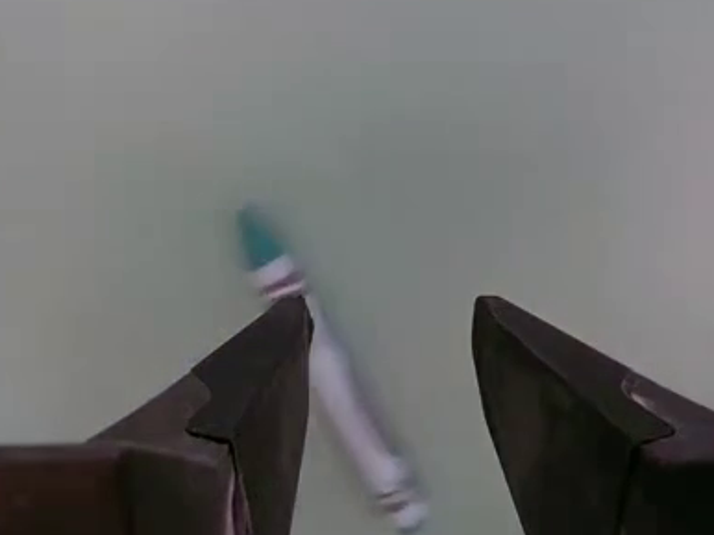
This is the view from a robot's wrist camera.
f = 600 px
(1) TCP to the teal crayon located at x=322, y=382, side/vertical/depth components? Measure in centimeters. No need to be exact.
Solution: left 1; down 3; forward 3
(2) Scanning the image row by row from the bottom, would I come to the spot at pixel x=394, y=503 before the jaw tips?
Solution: yes
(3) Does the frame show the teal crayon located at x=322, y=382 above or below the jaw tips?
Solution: below
